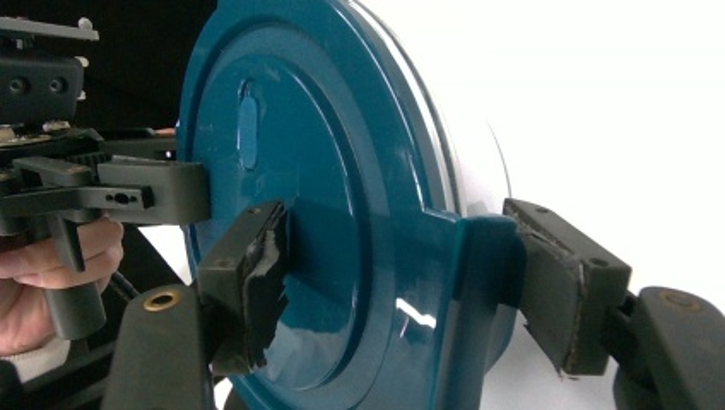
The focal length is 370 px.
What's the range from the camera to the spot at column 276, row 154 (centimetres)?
Approximately 9.7 centimetres
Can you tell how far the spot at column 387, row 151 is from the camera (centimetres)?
Approximately 6.9 centimetres
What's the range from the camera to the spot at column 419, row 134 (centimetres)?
Approximately 6.6 centimetres
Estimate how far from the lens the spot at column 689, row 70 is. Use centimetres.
Approximately 12.2 centimetres
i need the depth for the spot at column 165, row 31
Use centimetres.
Approximately 91.2 centimetres
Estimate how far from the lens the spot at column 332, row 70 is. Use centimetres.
Approximately 7.9 centimetres
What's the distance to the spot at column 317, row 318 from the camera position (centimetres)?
Approximately 8.9 centimetres
